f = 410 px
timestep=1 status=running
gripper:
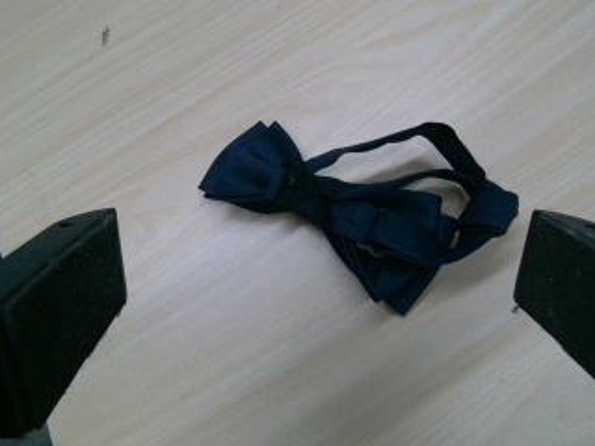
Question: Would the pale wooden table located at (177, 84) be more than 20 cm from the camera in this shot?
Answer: yes

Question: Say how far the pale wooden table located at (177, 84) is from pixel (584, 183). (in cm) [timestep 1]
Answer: 21.7

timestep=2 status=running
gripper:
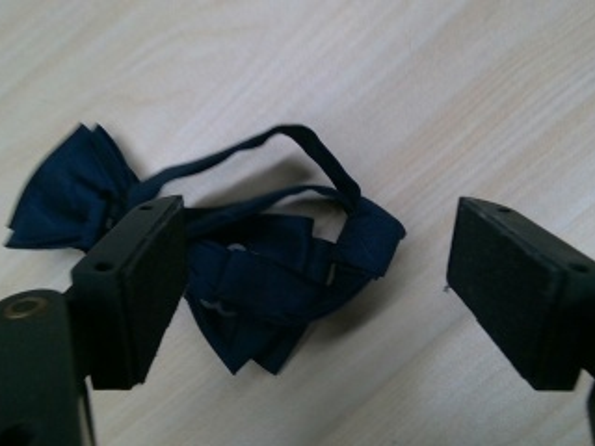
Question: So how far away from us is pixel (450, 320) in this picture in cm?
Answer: 13.4

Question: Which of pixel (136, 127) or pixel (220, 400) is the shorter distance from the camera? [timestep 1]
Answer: pixel (220, 400)

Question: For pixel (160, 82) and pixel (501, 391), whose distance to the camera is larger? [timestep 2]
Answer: pixel (160, 82)

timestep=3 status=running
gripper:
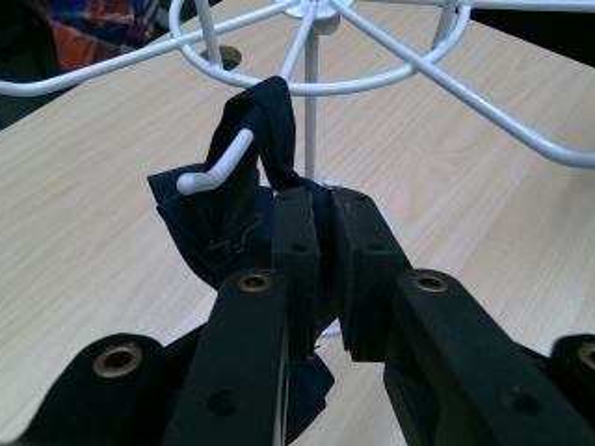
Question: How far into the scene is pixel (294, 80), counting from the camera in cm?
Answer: 42.9

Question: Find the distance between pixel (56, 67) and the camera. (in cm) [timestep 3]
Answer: 135.9

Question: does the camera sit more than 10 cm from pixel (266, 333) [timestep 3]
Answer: no

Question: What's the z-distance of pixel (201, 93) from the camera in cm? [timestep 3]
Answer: 41.8

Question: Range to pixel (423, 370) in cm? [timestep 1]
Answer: 16.4

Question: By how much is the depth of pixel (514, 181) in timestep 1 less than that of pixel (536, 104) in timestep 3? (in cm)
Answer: 23.0

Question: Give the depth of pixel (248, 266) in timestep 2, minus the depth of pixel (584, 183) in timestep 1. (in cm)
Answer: -5.1

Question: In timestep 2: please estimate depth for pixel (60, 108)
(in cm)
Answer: 16.4

